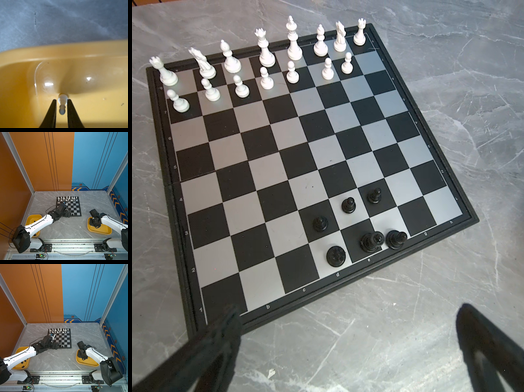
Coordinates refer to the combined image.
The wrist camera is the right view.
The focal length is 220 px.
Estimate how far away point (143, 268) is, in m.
0.226
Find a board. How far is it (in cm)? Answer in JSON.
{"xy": [281, 170], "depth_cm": 25.3}
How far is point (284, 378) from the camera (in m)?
0.211
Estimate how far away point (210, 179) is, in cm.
24.1
